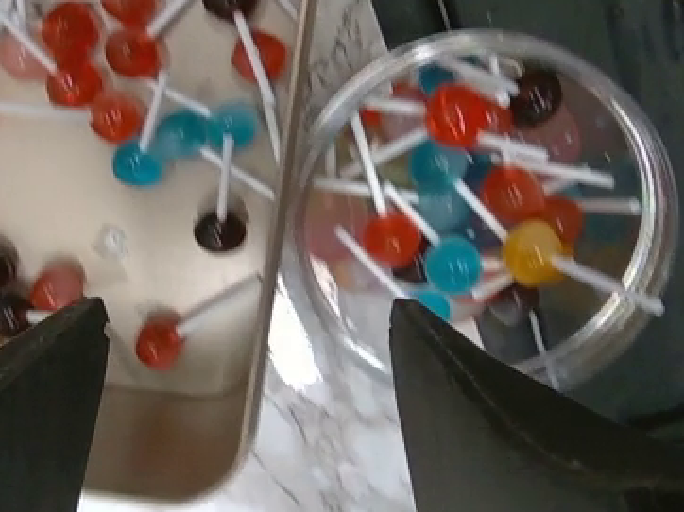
Is the fingertip distance to the tray located at (34, 186) shorter than 6 cm? (yes/no)
No
